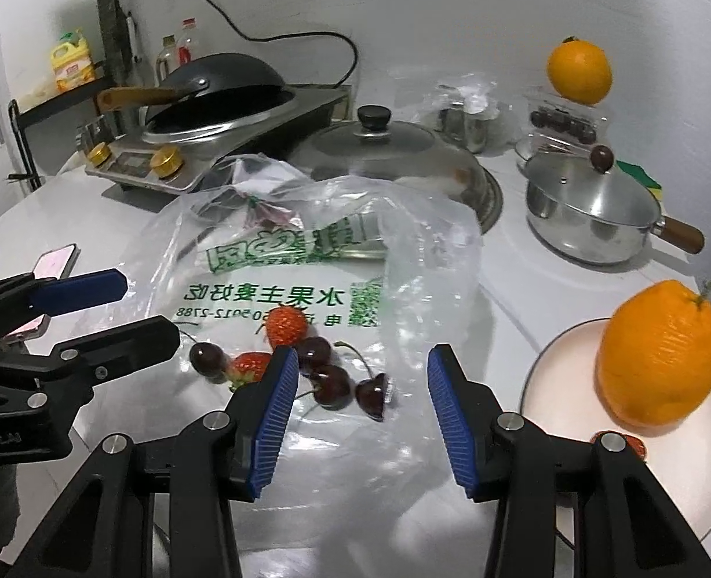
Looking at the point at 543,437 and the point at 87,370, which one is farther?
the point at 87,370

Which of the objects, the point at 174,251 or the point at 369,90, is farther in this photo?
the point at 369,90

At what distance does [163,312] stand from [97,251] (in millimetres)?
198

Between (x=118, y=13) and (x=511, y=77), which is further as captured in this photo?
(x=118, y=13)

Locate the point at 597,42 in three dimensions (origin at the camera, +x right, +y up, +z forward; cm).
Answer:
(39.2, 38.6, 37.1)

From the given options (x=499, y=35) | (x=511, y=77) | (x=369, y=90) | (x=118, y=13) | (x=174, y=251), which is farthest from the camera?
(x=118, y=13)

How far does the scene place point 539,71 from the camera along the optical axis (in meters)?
0.459

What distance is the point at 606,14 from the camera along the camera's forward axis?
33.0cm

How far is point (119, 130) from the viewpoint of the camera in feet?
3.052

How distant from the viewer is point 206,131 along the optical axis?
0.423m

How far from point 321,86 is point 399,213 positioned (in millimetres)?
599

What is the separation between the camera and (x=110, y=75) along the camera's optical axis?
0.818 metres

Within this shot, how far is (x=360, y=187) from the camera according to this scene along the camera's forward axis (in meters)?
0.243

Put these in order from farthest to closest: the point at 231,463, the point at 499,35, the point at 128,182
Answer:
the point at 499,35
the point at 128,182
the point at 231,463

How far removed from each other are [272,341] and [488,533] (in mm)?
189

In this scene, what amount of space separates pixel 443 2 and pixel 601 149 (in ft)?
1.327

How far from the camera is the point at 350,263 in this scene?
0.331 m

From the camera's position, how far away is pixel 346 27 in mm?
561

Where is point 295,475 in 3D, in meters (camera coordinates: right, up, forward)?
(-0.036, -0.112, 0.193)

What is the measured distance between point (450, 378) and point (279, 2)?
0.815m

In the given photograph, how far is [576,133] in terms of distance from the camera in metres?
0.393

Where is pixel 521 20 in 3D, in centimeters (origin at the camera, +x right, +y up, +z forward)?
(27.3, 43.4, 41.5)

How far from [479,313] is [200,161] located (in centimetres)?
34.2
